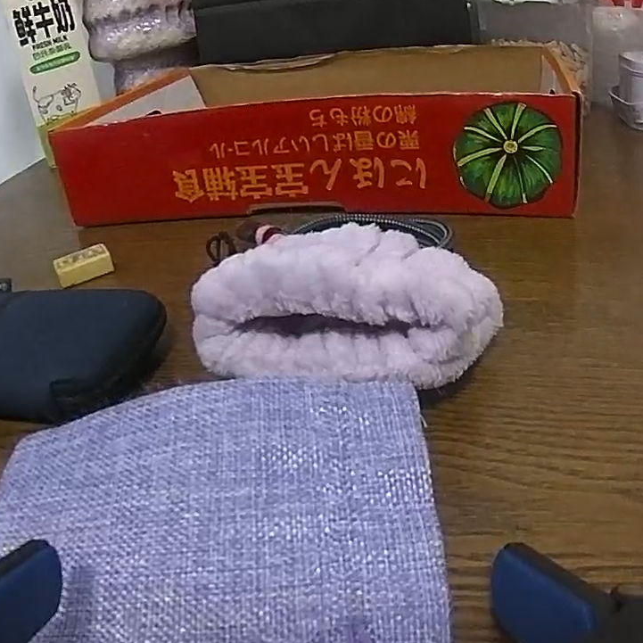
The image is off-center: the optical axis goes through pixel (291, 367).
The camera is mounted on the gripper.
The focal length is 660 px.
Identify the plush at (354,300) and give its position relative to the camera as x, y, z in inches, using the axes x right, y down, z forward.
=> (0.9, -1.1, 7.8)
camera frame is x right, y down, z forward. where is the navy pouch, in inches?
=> (-3.4, -0.5, 9.2)
